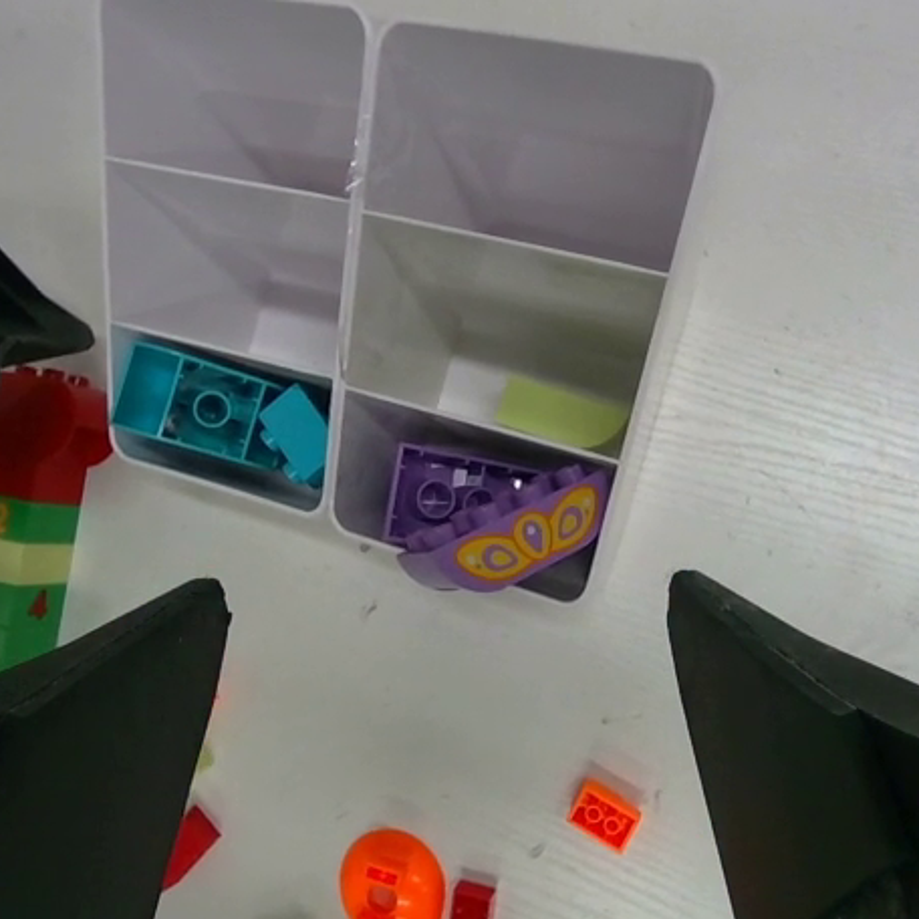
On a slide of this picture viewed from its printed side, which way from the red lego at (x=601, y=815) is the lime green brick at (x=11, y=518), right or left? left
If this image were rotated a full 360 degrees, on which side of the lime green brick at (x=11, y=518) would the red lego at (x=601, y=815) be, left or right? right
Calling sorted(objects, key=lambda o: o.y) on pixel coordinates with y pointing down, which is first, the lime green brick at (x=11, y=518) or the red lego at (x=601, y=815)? the lime green brick
